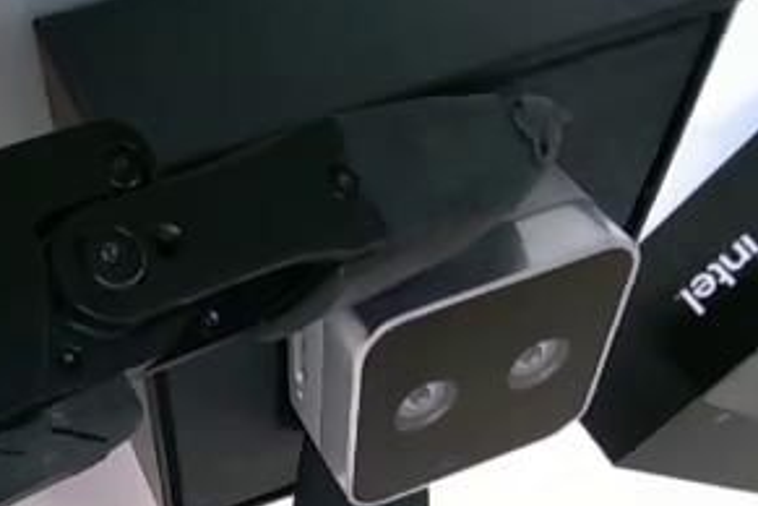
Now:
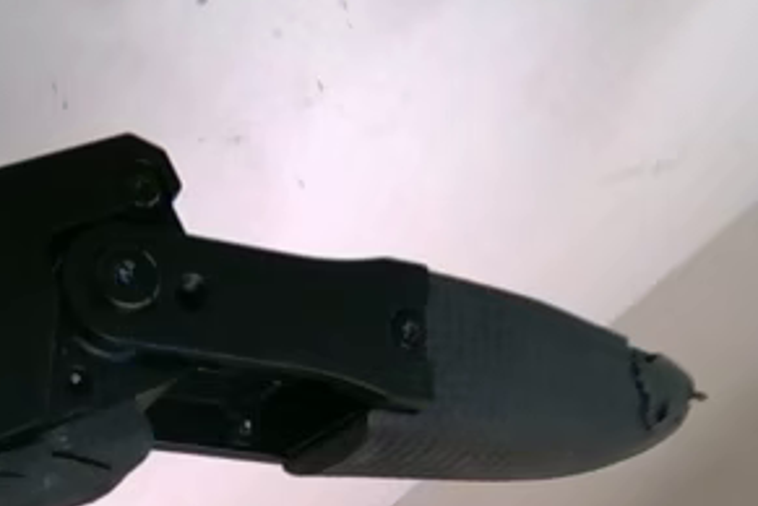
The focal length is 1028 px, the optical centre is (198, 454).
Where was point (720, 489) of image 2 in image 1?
out of view
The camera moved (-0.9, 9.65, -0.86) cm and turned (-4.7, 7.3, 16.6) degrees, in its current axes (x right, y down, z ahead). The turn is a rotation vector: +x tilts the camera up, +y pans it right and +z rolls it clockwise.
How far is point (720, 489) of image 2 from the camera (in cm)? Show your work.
Same point in image 1: out of view, so can't triangulate
Depth ~ 89.4 cm
